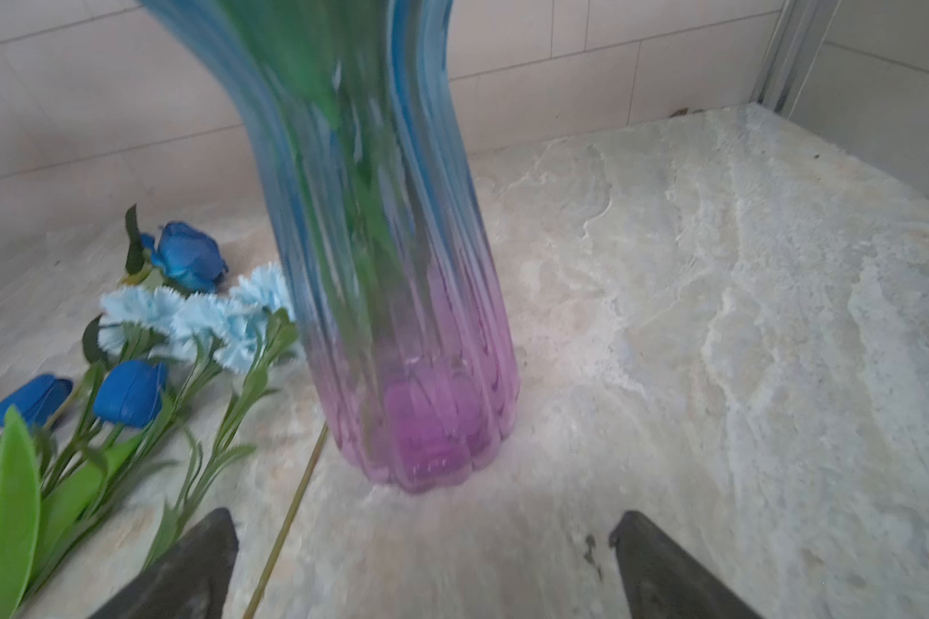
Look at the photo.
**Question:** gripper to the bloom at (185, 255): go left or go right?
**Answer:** left

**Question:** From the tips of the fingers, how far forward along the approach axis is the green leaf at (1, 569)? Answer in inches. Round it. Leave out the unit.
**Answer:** 2

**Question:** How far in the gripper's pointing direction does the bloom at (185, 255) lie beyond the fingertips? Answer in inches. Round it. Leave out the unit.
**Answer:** 10

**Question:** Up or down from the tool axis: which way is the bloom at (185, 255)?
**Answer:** down

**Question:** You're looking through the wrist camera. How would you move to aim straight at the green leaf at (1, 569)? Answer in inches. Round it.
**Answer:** 8 left, 4 down

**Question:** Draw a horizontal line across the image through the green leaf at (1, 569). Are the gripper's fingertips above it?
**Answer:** yes

